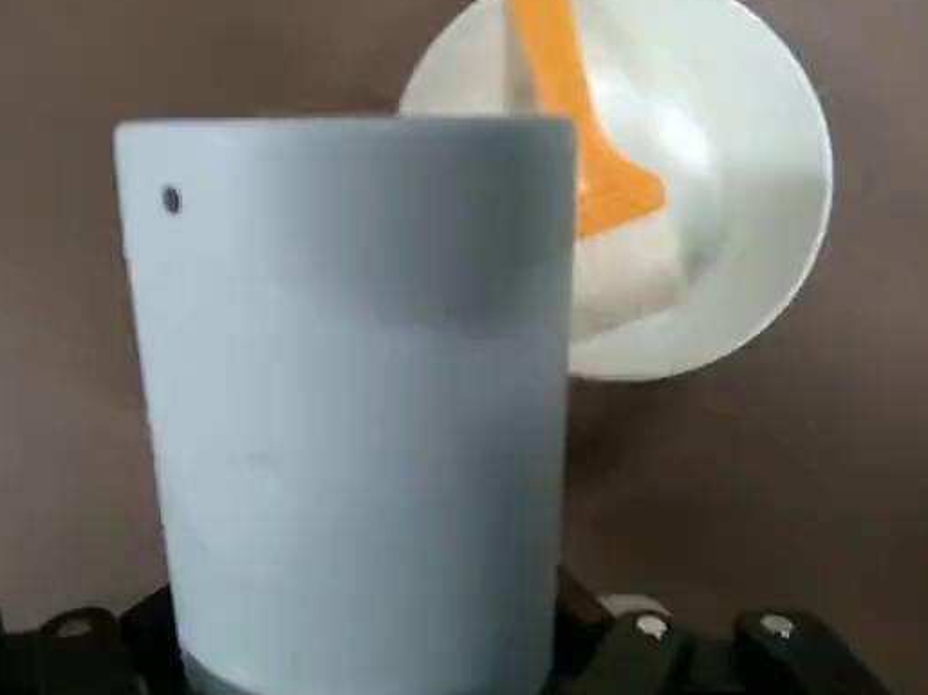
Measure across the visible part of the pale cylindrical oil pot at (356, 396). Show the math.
Physical size ≈ 5.2 cm
Edges: (150, 429), (564, 426)
Size in pixels = √((564 − 150)² + (429 − 426)²) = 414 px
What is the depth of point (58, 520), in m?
0.223
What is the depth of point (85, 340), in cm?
23.1
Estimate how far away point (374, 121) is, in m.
0.066
